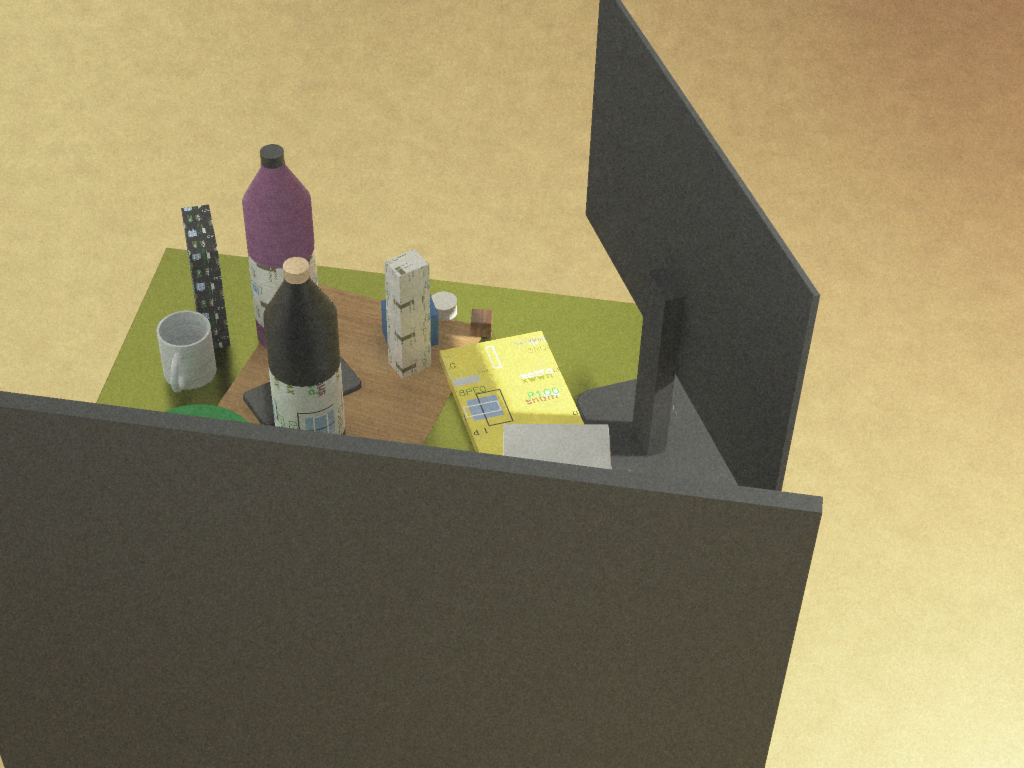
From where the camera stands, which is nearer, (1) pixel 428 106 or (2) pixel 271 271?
(2) pixel 271 271

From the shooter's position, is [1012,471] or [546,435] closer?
[546,435]

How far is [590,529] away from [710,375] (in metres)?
0.420

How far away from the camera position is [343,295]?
2.441m

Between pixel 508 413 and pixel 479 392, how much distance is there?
5.4 cm

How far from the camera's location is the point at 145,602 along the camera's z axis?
1.854m

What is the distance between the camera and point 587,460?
6.929ft

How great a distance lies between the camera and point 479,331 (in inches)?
93.61

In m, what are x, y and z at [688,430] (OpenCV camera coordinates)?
(0.230, 0.060, 2.258)

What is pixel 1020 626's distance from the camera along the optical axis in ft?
9.908

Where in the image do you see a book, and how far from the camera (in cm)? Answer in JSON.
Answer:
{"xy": [507, 387], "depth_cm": 229.4}

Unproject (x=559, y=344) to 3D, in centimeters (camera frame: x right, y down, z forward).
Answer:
(6.5, -5.4, 238.1)

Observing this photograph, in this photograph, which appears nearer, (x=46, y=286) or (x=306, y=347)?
(x=306, y=347)

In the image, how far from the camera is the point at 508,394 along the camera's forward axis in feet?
7.496

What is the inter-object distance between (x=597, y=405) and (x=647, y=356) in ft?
0.556

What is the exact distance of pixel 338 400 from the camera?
2149 mm

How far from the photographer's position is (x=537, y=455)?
2.116 meters

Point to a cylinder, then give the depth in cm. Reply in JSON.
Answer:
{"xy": [445, 305], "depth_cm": 240.0}

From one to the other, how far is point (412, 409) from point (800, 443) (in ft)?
4.062
